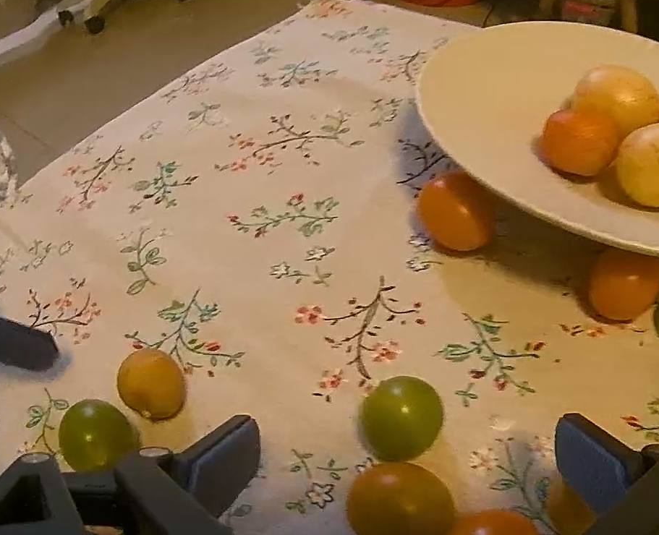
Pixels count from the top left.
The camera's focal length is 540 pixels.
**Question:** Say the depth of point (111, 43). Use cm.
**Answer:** approximately 139.9cm

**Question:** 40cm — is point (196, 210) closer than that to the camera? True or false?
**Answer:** true

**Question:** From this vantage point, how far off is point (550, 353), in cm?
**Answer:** approximately 19.1cm

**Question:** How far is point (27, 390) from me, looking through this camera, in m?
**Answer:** approximately 0.207m

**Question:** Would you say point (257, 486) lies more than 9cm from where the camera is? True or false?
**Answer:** true

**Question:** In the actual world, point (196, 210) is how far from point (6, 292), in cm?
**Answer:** approximately 11.4cm

